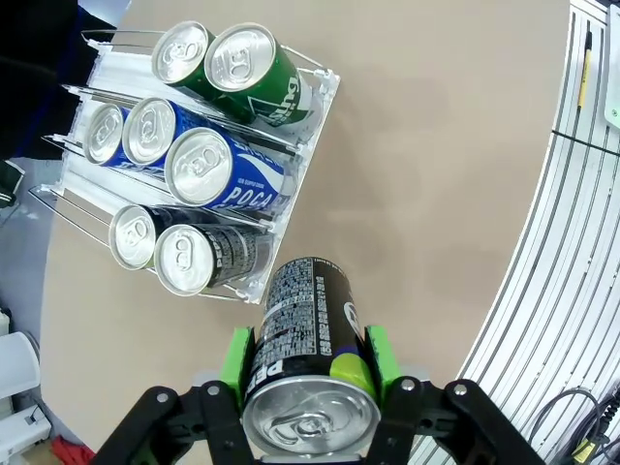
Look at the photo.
> Give me the range from the camera to the black Pepsi can near <305, 321>.
13.1 cm.
> Does the camera see the point at <454, 84> at a greater distance than the point at <218, 426>? Answer yes or no.
Yes.
> How far is the point at <459, 385> from where the picture was taken?
9.9 cm.
> Check: the point at <198, 48> nearer than 10 cm to camera? Answer yes or no.
No.
> camera to the point at <533, 399> longer than camera to the point at <547, 62>? Answer yes or no.
Yes.
> What distance separates the point at <547, 62> from the black Pepsi can near <305, 321>?
36.5 cm.
> Is distance camera to the point at <170, 294> smaller than 17 cm? Answer yes or no.
No.
